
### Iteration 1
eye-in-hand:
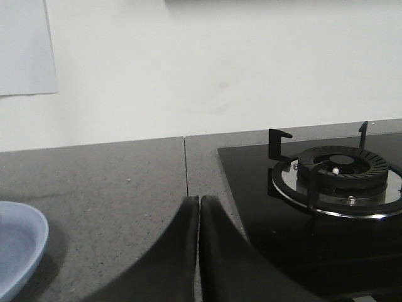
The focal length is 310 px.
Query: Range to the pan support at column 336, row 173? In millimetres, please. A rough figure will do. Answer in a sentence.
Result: The pan support at column 336, row 173 sits 403 mm from the camera.

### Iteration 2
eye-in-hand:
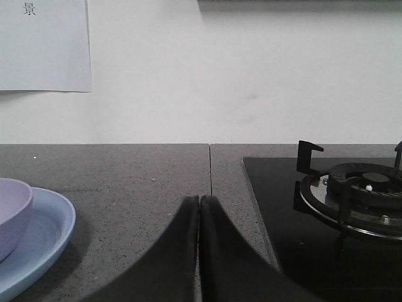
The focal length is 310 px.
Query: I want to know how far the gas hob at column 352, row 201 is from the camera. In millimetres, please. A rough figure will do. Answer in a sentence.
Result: The depth of the gas hob at column 352, row 201 is 376 mm.
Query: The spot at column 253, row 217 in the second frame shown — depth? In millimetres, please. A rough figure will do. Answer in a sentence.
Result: The spot at column 253, row 217 in the second frame shown is at a depth of 368 mm.
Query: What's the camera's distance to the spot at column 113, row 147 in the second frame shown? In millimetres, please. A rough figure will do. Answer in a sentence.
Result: In camera coordinates, the spot at column 113, row 147 in the second frame shown has a depth of 632 mm.
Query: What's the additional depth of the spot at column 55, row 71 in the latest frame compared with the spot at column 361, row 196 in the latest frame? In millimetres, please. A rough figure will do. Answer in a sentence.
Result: Measured from the camera, the spot at column 55, row 71 in the latest frame sits behind the spot at column 361, row 196 in the latest frame by 255 mm.
